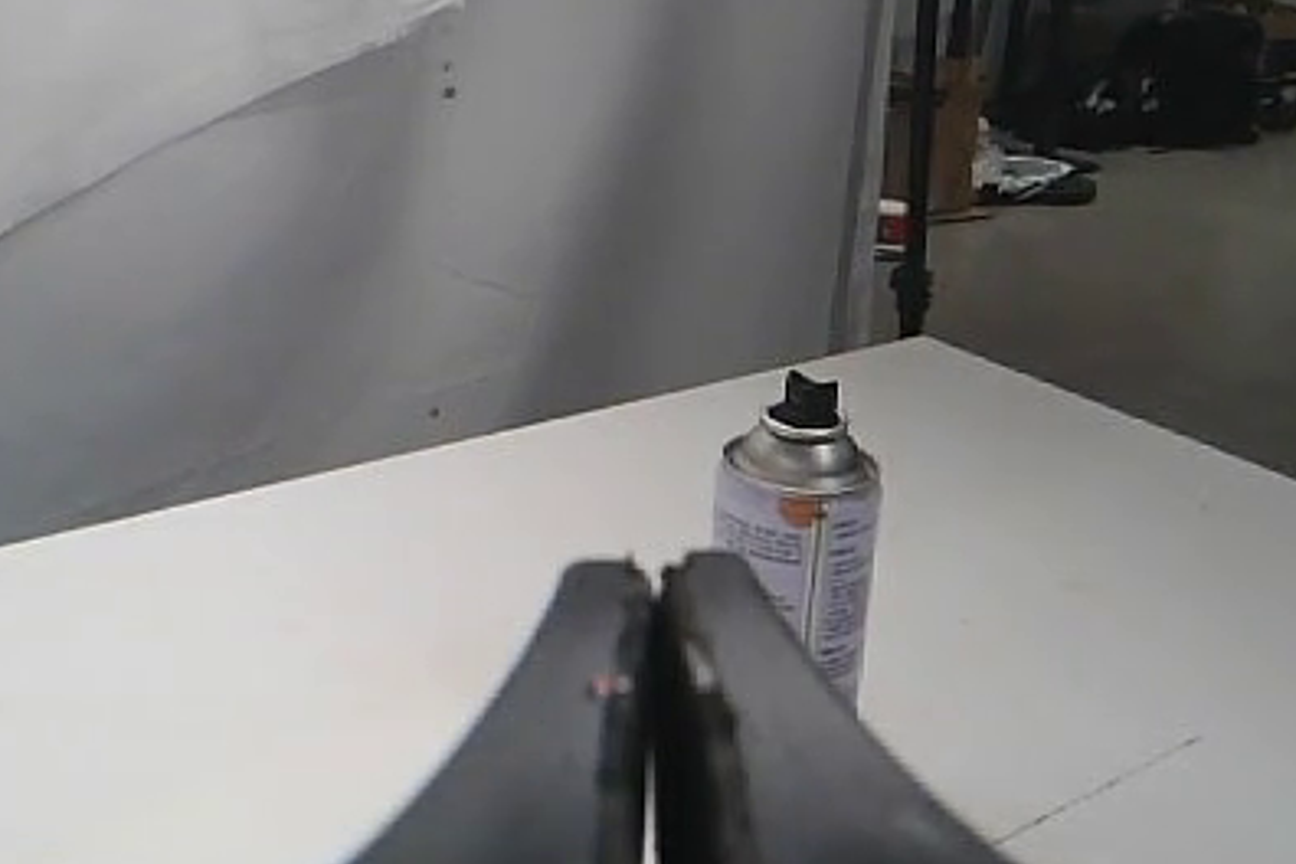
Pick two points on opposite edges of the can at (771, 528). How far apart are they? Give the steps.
Physical size ~ 5.9 cm
Endpoints: (714, 522), (876, 541)
Apparent size = sqrt((876 - 714)**2 + (541 - 522)**2) = 163 px
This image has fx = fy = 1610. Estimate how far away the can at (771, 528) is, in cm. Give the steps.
Depth = focal length * physical size / apparent size = 1610 * 5.9 / 163 = 58.3 cm
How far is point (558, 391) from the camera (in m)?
1.398
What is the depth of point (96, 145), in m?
1.022
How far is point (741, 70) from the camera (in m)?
1.418
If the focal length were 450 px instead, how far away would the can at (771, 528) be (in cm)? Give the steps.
Depth = focal length * physical size / apparent size = 450 * 5.9 / 163 = 16.3 cm
